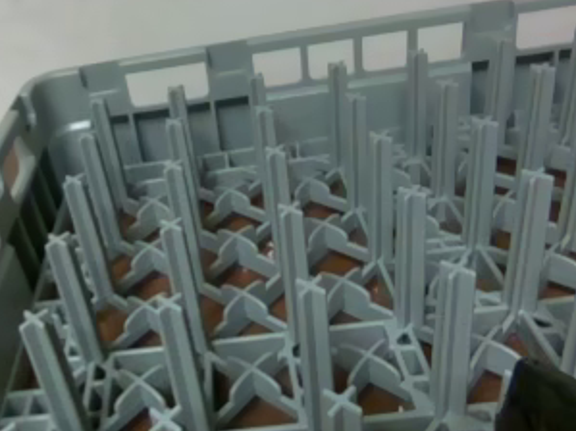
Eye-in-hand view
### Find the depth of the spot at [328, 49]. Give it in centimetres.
50.1 centimetres or so.

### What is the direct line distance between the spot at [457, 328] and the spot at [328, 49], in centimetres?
approx 30.6 centimetres

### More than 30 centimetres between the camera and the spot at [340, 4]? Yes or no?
yes

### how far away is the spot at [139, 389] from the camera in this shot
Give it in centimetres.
Maybe 28.8 centimetres.

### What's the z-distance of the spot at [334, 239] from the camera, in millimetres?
Approximately 376 millimetres.

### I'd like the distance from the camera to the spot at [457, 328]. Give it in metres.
Around 0.251 metres.

